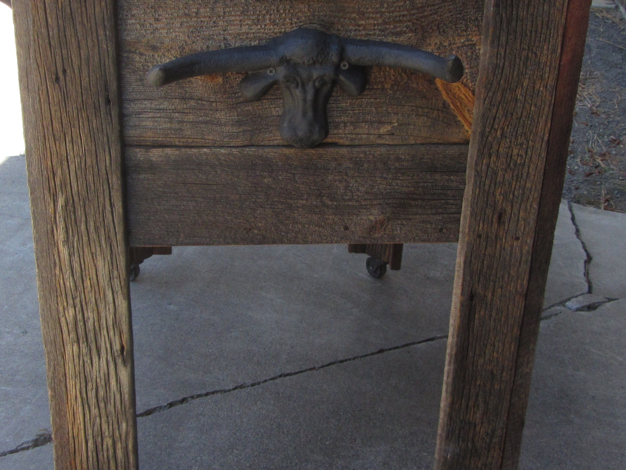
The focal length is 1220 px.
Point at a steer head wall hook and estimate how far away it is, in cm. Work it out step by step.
Location: (305, 74)
Edge pixels: (148, 78), (463, 66)
Size in the image = √((463 - 148)² + (78 - 66)²) = 315 px
Real size ≈ 33.6 cm
Distance = focal length · real size / size in the image = 1220 · 33.6 / 315 = 130.1 cm
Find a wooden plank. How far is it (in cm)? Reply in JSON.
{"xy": [79, 206], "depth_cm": 137.6}
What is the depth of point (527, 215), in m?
1.401
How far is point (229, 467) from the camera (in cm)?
173.8
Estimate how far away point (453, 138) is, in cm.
139.5
